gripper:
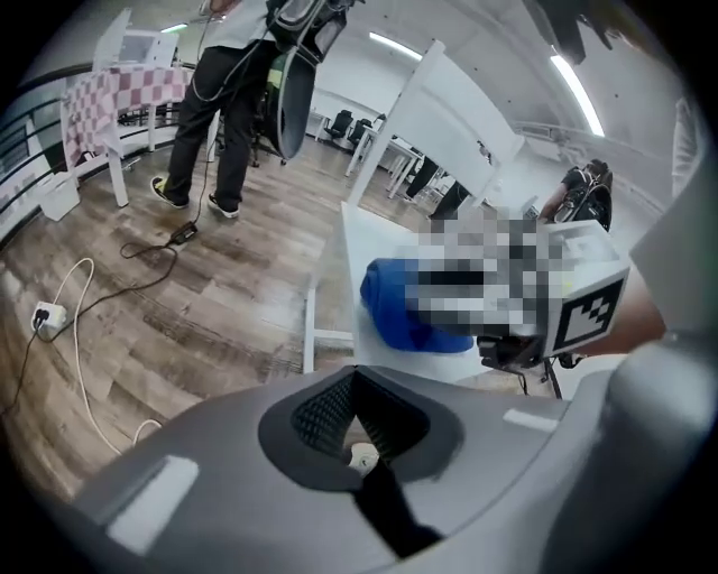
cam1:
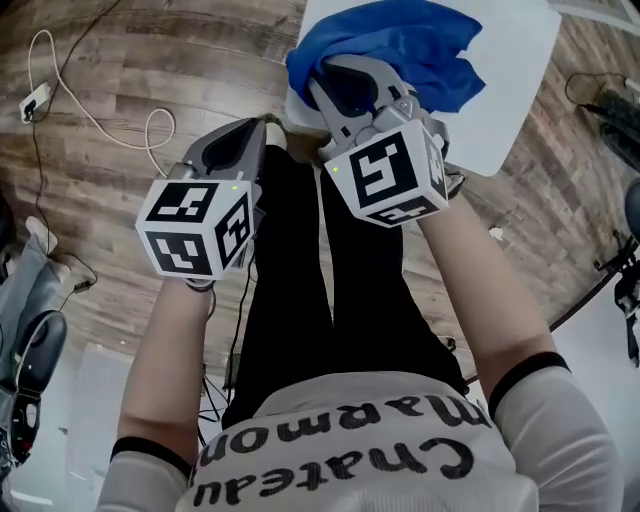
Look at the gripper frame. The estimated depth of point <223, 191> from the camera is 647 millimeters.
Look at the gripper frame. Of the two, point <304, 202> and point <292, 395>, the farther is point <304, 202>.
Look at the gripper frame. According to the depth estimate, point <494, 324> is 108 millimeters from the camera.
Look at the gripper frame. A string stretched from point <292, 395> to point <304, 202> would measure 1377 millimeters.
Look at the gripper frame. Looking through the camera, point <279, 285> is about 667 millimeters away.
